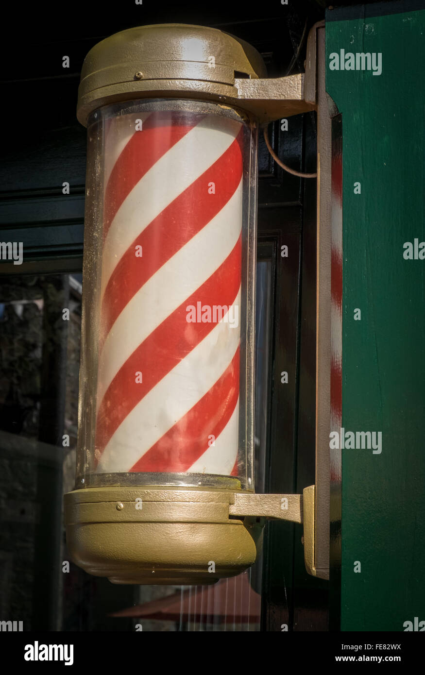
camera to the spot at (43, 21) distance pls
181.4 centimetres
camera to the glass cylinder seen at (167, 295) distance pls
137.3 centimetres
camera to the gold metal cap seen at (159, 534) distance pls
131.6 centimetres
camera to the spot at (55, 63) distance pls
182.6 centimetres
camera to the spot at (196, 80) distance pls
139.9 centimetres
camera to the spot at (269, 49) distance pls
173.9 centimetres
